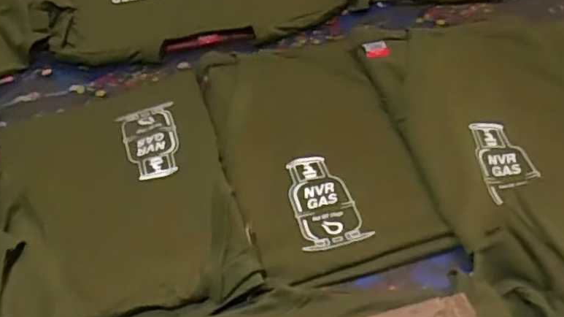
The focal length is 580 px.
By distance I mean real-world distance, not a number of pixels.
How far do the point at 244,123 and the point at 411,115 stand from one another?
0.198 m

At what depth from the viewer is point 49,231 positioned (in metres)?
0.608

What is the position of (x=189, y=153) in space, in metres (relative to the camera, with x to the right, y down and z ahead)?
(-0.108, -0.006, 0.673)

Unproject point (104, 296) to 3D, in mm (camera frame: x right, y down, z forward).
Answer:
(-172, 134, 559)

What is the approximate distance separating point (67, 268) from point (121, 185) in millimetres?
115

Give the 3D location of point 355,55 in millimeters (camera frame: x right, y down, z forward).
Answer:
(97, -136, 757)

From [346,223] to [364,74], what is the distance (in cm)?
21.9

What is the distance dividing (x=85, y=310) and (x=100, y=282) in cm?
3.0

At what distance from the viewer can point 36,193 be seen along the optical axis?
64.2cm

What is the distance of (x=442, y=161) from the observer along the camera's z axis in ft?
2.059

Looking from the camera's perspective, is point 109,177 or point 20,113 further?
point 20,113

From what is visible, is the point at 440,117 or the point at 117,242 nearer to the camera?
the point at 117,242

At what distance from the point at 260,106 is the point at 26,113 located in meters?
0.318

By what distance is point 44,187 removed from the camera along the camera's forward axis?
65.0 centimetres

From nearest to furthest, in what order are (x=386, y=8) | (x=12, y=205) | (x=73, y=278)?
(x=73, y=278), (x=12, y=205), (x=386, y=8)

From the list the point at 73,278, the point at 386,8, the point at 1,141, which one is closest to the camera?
the point at 73,278

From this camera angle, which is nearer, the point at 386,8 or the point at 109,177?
the point at 109,177

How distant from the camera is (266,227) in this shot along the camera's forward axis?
594mm

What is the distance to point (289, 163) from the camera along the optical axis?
25.73 inches

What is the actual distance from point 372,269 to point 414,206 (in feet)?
0.270

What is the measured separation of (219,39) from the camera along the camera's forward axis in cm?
82.8

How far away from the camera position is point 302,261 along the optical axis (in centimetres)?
57.3

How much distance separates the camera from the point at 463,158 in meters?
0.628
